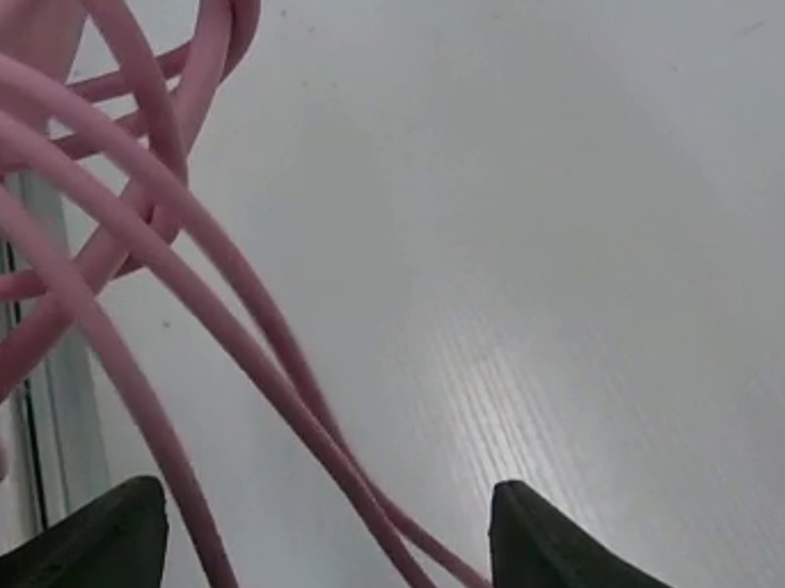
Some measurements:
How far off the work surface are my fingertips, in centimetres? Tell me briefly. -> The drop is 22.6 centimeters.
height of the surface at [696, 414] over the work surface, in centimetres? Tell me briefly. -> Its height is 0.0 centimeters.
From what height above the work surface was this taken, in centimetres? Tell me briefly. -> The camera is at 36.2 centimeters.
